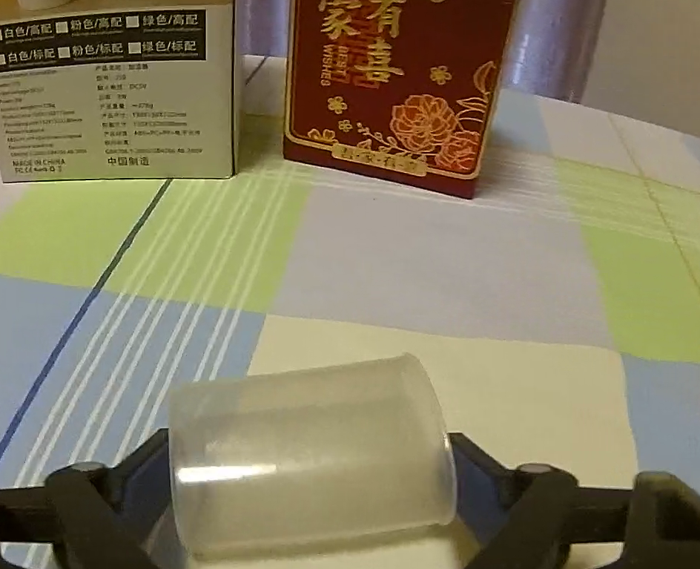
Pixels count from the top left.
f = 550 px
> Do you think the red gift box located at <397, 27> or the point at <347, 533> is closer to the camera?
the point at <347, 533>
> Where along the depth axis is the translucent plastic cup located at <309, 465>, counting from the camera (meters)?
roughly 0.126 m
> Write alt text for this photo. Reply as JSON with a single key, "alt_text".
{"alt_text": "A translucent plastic cup lying on its side between gripper fingers, above a checked tablecloth with two printed boxes behind it."}
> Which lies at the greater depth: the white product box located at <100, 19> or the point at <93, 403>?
the white product box located at <100, 19>
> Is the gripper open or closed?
Open, with its fingers apart
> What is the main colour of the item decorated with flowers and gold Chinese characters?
Dark red
